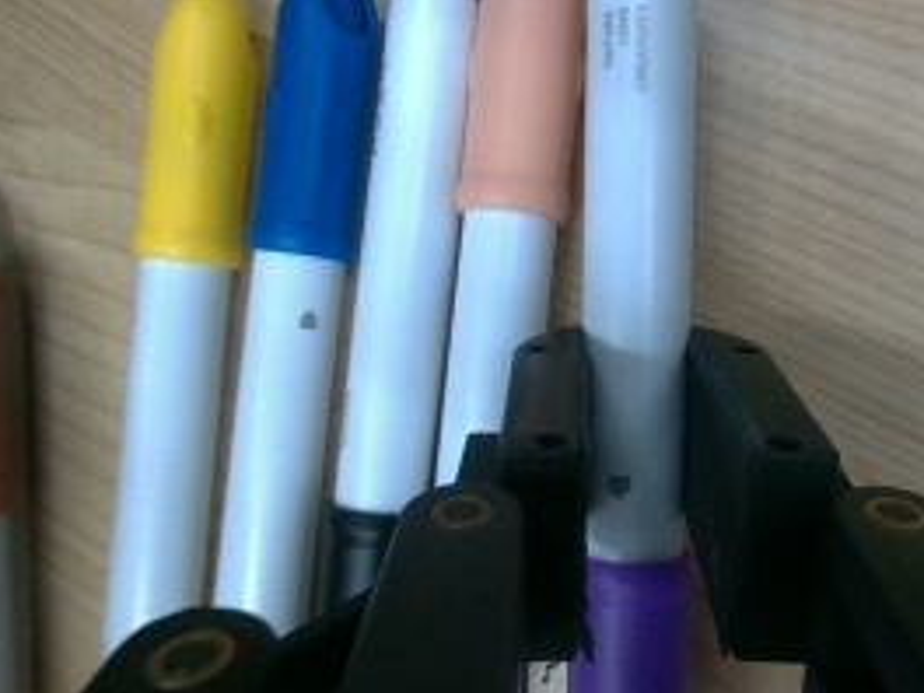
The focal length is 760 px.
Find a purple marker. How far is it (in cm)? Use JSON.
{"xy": [624, 267], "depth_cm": 9.0}
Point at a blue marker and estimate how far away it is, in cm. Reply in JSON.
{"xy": [327, 54], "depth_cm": 11.9}
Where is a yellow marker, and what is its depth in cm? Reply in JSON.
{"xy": [201, 110], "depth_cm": 12.3}
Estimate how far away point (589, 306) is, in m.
0.09
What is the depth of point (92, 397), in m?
0.14
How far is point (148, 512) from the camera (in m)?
0.12
